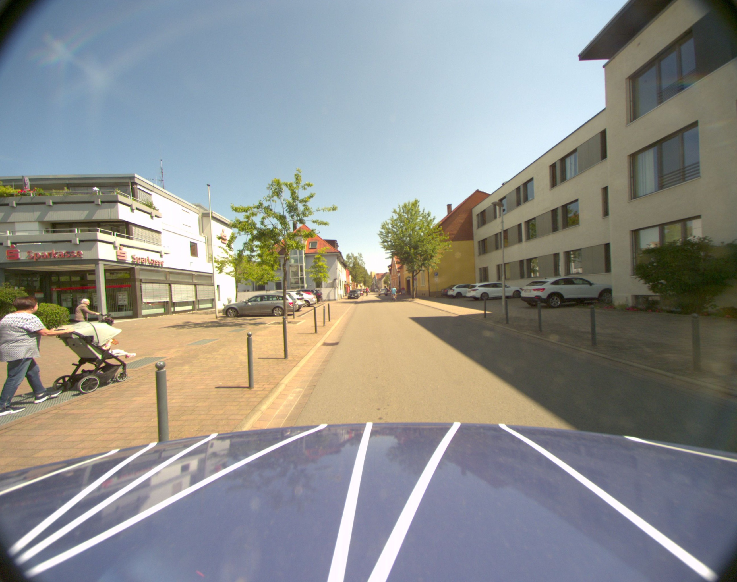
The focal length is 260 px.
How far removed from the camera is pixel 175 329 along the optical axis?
12119mm

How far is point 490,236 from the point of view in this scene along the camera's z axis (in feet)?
93.7

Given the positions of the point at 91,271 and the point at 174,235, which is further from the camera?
the point at 174,235

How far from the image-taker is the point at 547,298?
1297cm

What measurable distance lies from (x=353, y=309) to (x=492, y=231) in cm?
1802

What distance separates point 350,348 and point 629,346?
22.3 feet

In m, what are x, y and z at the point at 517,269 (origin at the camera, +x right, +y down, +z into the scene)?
(13.71, -2.25, 24.12)

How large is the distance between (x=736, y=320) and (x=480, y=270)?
24946mm

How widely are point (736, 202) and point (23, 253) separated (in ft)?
98.5

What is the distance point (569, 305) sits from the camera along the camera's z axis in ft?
48.5

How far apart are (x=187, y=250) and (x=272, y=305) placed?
12.3 meters

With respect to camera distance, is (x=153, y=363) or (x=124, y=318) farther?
(x=124, y=318)

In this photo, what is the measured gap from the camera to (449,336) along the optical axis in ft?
27.8

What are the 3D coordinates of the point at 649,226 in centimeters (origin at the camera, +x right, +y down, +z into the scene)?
(1128, -270, 1045)

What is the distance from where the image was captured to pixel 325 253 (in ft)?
106

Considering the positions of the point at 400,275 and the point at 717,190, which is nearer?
the point at 717,190

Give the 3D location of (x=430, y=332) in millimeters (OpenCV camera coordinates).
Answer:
(2167, 1387, 9318)

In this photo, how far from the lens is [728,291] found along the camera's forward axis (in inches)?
306

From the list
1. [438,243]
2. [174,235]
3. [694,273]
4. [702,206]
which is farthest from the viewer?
[438,243]

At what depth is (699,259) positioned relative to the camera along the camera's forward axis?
25.5 ft

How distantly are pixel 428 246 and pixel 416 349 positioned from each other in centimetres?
2227

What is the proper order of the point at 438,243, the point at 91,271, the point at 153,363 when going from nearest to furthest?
the point at 153,363 → the point at 91,271 → the point at 438,243

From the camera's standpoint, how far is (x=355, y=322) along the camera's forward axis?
530 inches
